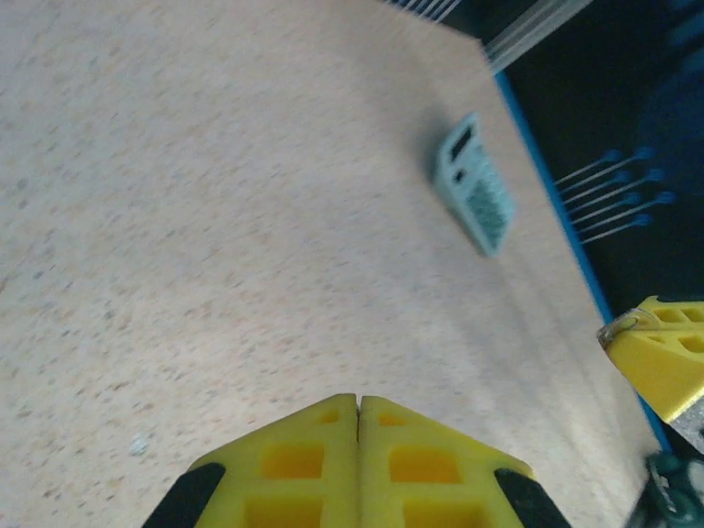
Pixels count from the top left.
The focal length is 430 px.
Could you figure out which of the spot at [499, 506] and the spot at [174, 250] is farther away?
The spot at [174, 250].
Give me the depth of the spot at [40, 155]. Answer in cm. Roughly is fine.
About 24 cm.
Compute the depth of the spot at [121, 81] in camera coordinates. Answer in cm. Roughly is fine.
About 29 cm.
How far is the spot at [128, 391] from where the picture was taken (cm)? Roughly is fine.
About 23 cm.
